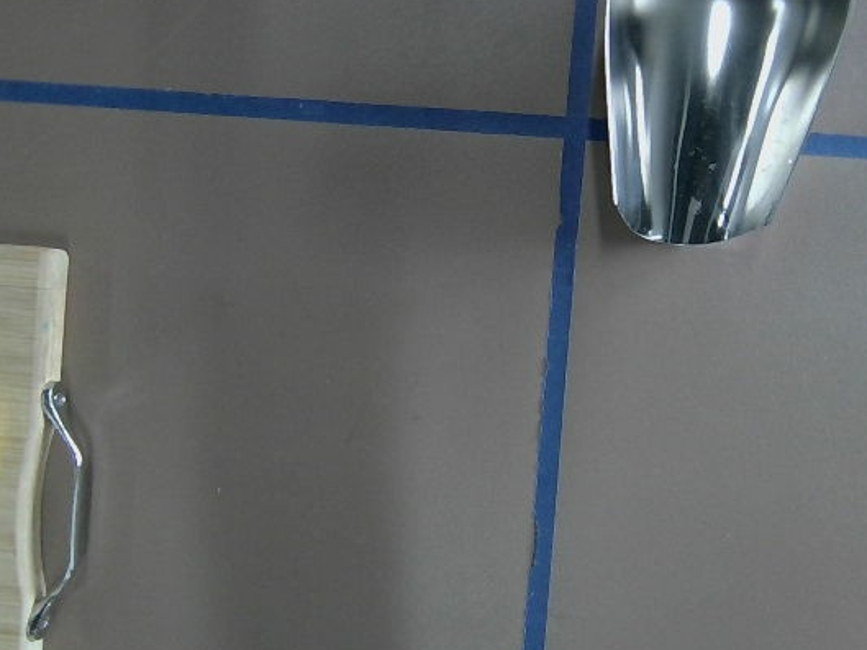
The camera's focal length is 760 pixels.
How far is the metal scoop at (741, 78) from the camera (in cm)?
30.7
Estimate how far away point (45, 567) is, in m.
0.350
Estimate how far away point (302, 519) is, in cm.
35.0
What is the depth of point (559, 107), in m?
0.341
